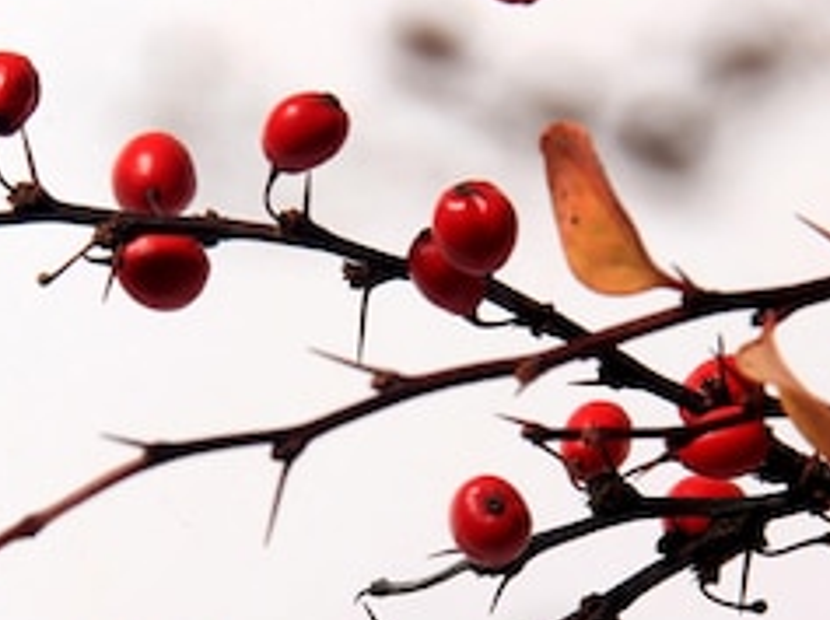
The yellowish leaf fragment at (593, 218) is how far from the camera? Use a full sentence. The scene depth at the yellowish leaf fragment at (593, 218) is 14.3 inches.
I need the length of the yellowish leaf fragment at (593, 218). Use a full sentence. A ruler laid along the yellowish leaf fragment at (593, 218) would read about 0.7 inches.
